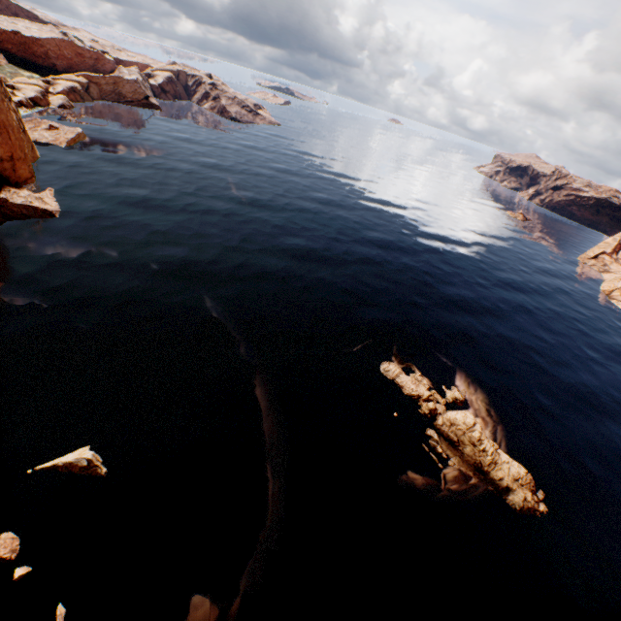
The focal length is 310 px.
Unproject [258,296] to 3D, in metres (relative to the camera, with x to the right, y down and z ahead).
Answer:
(-6.50, -1.76, 38.88)

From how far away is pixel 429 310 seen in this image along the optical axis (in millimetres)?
46281

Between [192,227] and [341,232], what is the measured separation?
2767 centimetres

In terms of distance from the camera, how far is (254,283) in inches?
1604

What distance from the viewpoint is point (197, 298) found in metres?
35.8

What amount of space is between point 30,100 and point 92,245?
66710 mm

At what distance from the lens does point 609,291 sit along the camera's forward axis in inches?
2776

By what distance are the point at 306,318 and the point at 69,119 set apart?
266 feet

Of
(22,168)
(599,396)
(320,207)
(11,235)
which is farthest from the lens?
(320,207)

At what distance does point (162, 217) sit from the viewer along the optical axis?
158 feet

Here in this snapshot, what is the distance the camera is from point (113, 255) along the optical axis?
38.0 meters

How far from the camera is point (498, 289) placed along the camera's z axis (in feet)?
192

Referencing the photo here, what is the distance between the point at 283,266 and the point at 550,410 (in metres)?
37.8

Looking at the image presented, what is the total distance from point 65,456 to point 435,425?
29.6 meters

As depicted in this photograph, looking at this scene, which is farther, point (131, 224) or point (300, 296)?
point (131, 224)

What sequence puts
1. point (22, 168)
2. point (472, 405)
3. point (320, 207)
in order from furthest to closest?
point (320, 207), point (22, 168), point (472, 405)

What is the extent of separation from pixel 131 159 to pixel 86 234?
32.5 m

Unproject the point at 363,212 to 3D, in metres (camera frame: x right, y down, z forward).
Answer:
(12.61, -23.49, 74.06)

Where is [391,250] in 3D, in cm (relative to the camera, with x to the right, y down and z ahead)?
(1572, -1158, 6025)

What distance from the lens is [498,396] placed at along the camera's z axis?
3544 cm

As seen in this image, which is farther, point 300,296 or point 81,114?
point 81,114

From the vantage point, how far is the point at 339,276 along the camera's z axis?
47719 mm

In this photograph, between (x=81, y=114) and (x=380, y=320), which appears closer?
(x=380, y=320)
